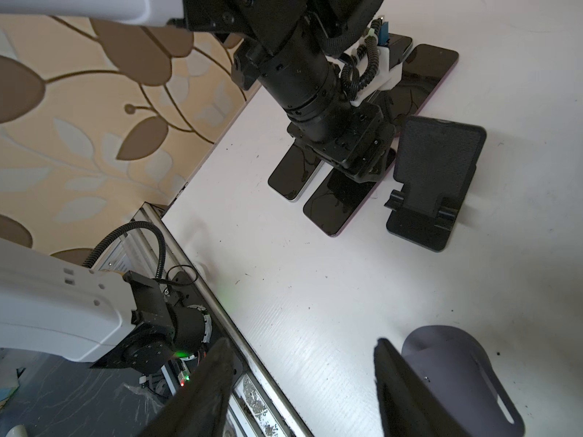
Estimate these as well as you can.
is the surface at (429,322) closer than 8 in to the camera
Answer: no
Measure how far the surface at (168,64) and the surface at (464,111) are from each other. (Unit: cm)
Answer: 49.6 cm
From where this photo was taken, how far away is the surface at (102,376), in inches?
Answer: 16.8 in
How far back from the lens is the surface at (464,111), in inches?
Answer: 12.6 in
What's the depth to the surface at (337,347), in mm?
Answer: 296 mm
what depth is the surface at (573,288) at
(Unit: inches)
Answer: 8.8 in
